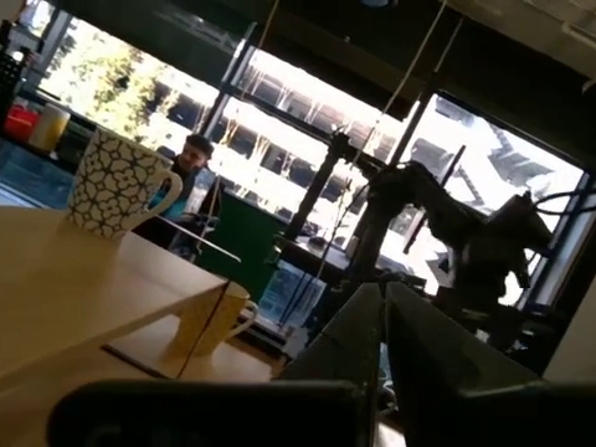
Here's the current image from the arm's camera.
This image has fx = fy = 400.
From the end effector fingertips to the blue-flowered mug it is 41.1 cm.
